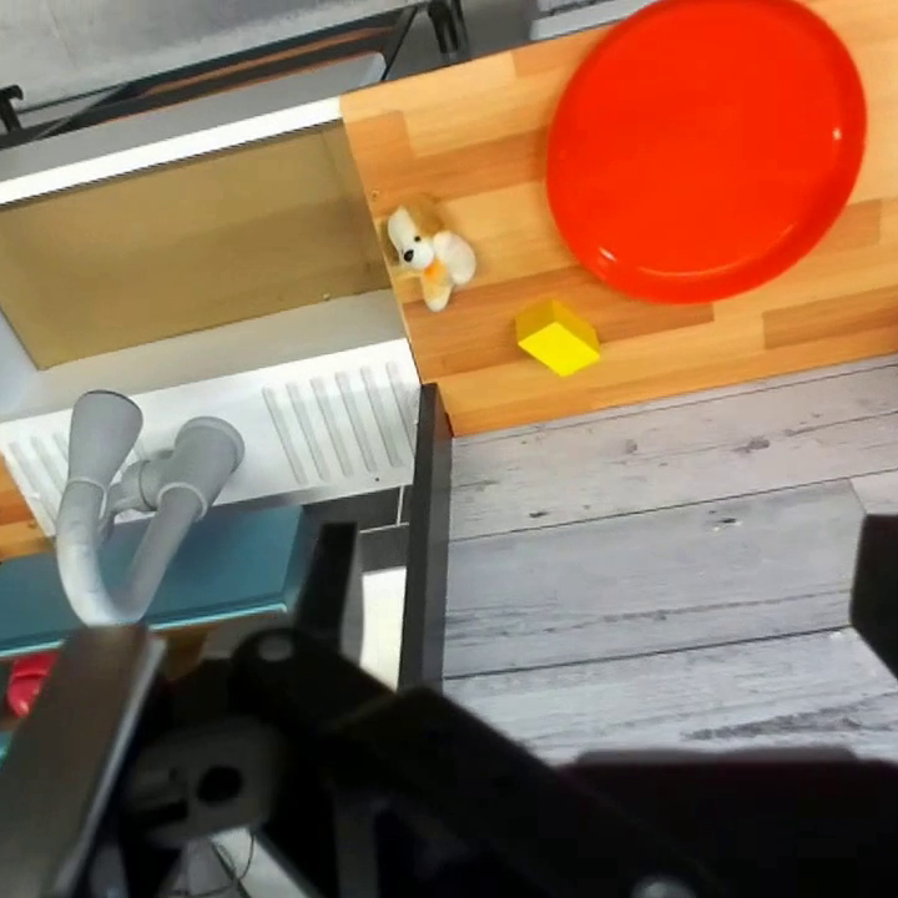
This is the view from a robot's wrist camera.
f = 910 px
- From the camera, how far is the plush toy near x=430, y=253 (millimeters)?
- Approx. 539 mm
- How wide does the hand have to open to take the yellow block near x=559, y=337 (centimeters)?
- Approx. 3.8 cm
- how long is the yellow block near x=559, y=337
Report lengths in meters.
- Approx. 0.056 m
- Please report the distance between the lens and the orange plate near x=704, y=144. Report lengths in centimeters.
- Approx. 53.1 cm
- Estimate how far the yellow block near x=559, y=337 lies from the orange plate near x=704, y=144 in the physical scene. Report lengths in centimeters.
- Approx. 13.9 cm
